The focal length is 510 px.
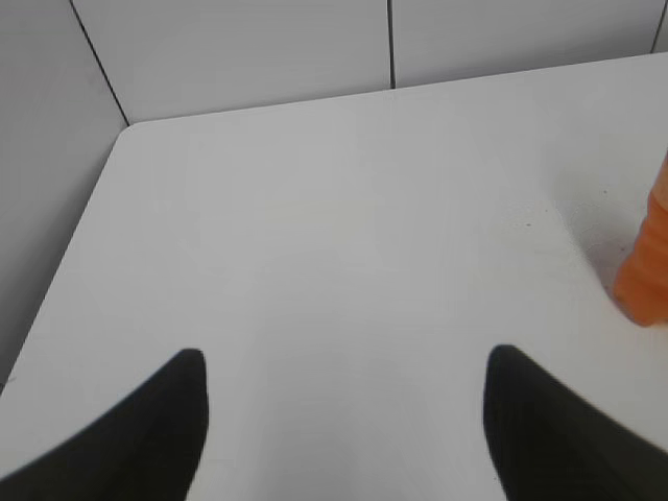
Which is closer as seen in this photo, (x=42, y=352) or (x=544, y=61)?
(x=42, y=352)

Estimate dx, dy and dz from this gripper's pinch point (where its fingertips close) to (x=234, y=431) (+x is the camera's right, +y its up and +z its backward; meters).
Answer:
(-0.074, -0.106, -0.248)

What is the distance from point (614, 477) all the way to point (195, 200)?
539 mm

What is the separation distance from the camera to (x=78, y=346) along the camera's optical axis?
444 mm

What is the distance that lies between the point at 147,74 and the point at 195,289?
0.35 meters

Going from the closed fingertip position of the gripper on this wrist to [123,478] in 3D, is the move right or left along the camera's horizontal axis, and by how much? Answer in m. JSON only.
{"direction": "left", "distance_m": 0.034}

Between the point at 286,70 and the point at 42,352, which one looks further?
the point at 286,70

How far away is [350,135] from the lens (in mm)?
623

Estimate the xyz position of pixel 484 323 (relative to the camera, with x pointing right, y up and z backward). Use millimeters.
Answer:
(119, -71, -406)

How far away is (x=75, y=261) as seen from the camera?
1.717ft

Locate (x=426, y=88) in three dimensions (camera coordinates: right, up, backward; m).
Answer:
(0.121, 0.191, -0.676)

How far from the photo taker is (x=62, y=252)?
0.58m

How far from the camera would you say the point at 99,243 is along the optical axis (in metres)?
0.54

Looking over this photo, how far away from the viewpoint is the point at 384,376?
15.10 inches

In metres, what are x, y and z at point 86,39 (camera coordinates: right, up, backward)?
(-0.302, 0.237, -0.632)

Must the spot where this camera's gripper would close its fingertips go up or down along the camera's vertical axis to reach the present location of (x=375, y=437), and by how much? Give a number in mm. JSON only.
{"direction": "down", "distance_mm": 104}

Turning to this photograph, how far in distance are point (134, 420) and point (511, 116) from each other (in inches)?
23.43

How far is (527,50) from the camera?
672 millimetres

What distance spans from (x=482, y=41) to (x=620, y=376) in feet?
1.50

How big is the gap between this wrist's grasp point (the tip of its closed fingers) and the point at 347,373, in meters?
0.28

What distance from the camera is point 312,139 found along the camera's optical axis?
2.055 feet

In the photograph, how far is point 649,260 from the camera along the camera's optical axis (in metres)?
0.37

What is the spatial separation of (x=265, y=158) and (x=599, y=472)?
566mm

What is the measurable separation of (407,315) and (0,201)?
39.7 cm
